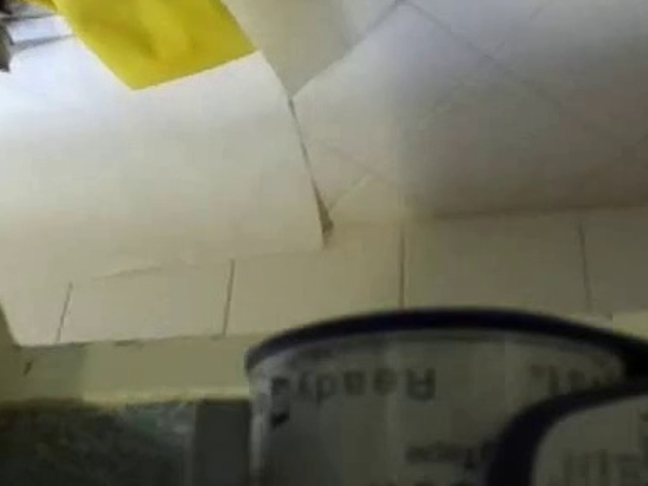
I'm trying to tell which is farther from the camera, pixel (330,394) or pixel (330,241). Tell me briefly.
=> Pixel (330,241) lies farther out.
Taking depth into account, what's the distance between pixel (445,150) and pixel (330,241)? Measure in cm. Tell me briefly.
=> About 10 cm apart.
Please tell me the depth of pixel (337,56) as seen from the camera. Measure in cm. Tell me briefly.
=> I'd say 68 cm.
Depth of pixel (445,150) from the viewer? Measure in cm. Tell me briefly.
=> 76 cm from the camera.
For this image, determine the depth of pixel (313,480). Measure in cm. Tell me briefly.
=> Pixel (313,480) sits about 15 cm away.
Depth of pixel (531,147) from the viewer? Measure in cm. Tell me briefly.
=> Approximately 75 cm.
